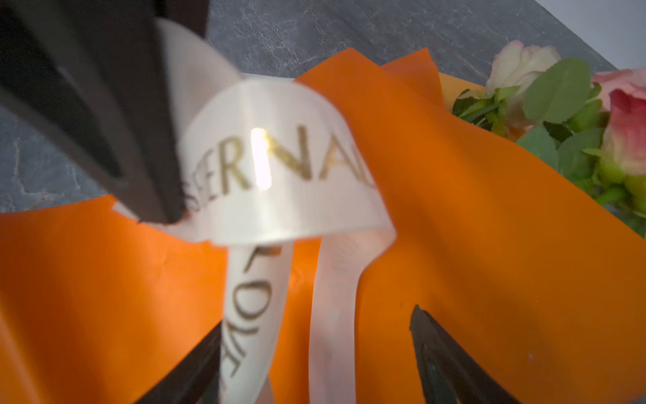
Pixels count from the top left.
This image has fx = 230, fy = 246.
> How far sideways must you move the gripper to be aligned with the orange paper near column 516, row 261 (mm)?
114 millimeters to the right
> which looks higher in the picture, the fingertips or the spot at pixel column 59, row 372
the fingertips
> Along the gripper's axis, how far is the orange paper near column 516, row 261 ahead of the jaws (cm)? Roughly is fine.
roughly 4 centimeters
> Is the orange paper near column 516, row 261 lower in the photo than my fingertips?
no
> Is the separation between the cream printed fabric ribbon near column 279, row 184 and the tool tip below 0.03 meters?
no
